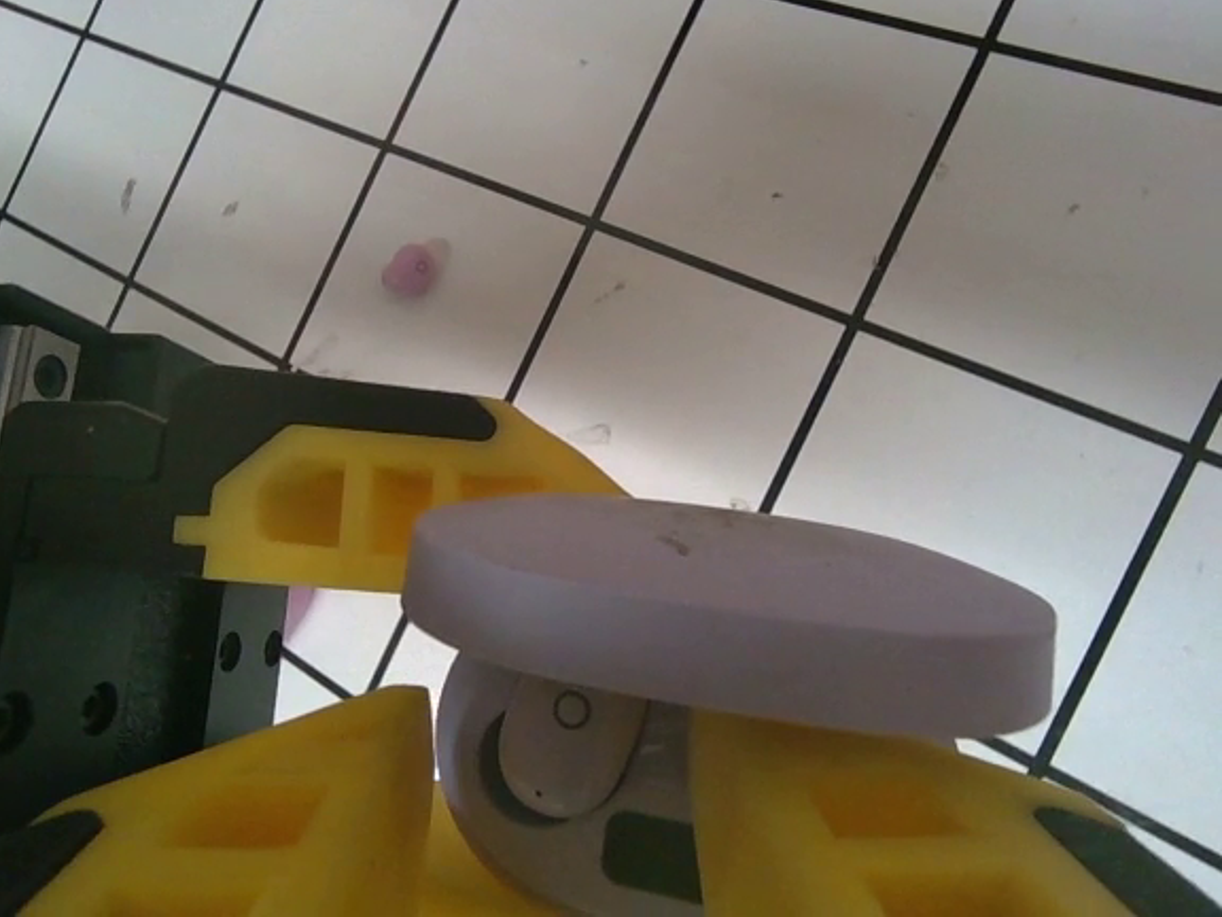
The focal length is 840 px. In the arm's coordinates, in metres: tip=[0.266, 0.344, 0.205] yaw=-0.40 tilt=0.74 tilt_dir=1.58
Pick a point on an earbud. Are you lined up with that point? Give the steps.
Earbud: pixel (571, 748)
Where the gripper would land if lowered straight down: (561, 725)
Offset right in the image ≈ 0.002 m
Offset up in the image ≈ -0.002 m
Image right, in the arm's axes = (cos(yaw), sin(yaw)) = (cos(-0.40), sin(-0.40)) = (0.921, -0.389)
Image up, in the arm's axes = (-sin(yaw), cos(yaw)) = (0.389, 0.921)
Move = offset right × image right + offset up × image up = 0.002 × (0.921, -0.389) + (-0.002) × (0.389, 0.921) = (0.001, -0.003) m
Goal = tip + move = (0.266, 0.344) + (0.001, -0.003) = (0.267, 0.341) m
Distance to move = √(0.001² + (-0.003)²) = 0.003 m
Lined up (within 0.02 m)? 0.003 < 0.02, so yes
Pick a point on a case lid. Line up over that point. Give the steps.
Case lid: pixel (724, 610)
Where the gripper would land if lowered straight down: (561, 725)
Offset right in the image ≈ 0.023 m
Offset up in the image ≈ 0.013 m
Image right, in the arm's axes = (cos(yaw), sin(yaw)) = (cos(-0.40), sin(-0.40)) = (0.921, -0.389)
Image up, in the arm's axes = (-sin(yaw), cos(yaw)) = (0.389, 0.921)
Move = offset right × image right + offset up × image up = 0.023 × (0.921, -0.389) + 0.013 × (0.389, 0.921) = (0.026, 0.003) m
Goal = tip + move = (0.266, 0.344) + (0.026, 0.003) = (0.292, 0.347) m
Distance to move = √(0.026² + 0.003²) = 0.026 m
Lined up already (within 0.02 m)? 0.026 ≥ 0.02, so no
